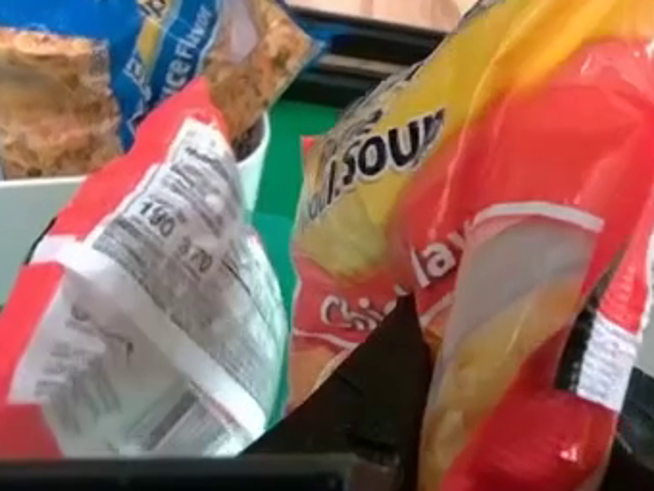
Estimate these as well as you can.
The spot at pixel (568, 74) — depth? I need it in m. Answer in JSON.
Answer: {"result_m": 0.069}
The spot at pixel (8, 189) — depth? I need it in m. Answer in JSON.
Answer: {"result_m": 0.222}
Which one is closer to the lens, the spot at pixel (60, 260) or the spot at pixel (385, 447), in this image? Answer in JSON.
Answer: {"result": "spot at pixel (385, 447)"}
